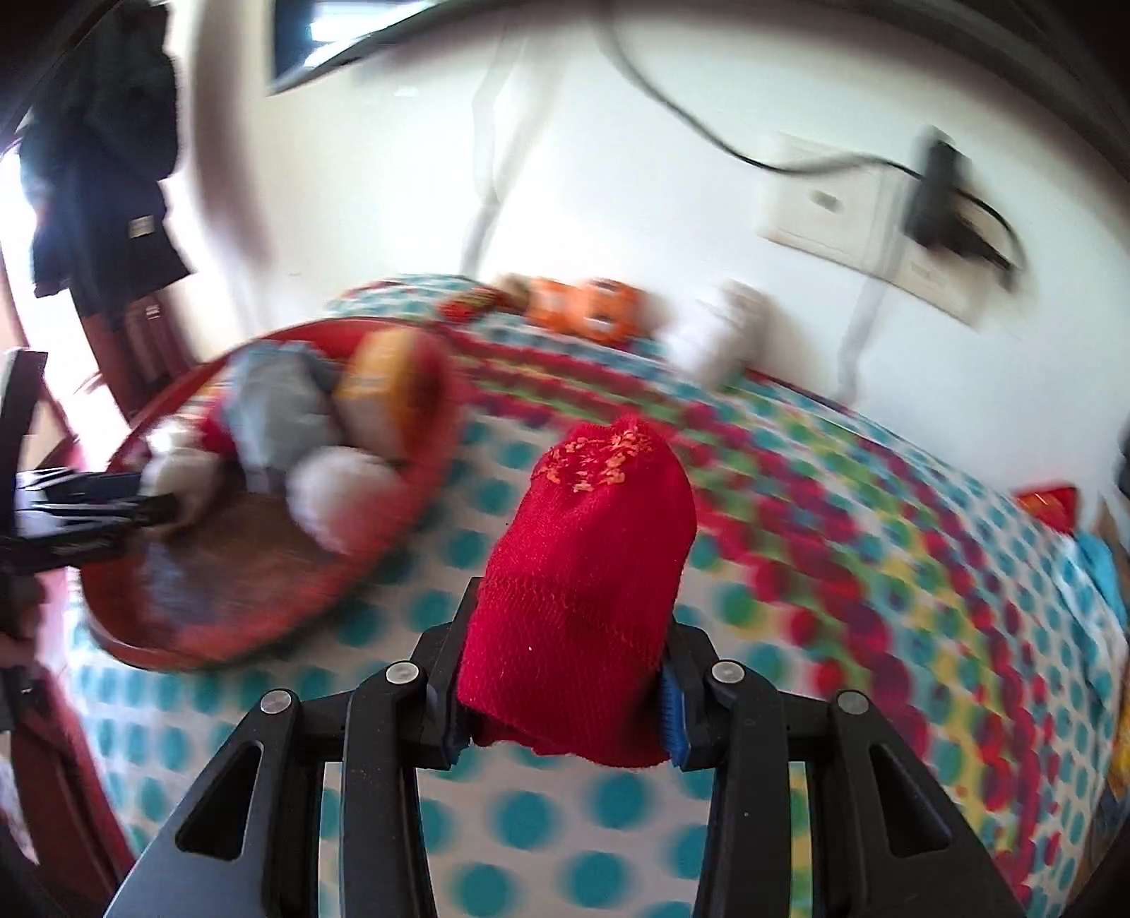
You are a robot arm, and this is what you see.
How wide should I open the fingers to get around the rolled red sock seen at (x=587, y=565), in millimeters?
Maybe 42 mm.
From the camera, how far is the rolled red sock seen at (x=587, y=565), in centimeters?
Its depth is about 8.5 cm.
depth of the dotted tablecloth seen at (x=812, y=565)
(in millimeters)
203 mm.
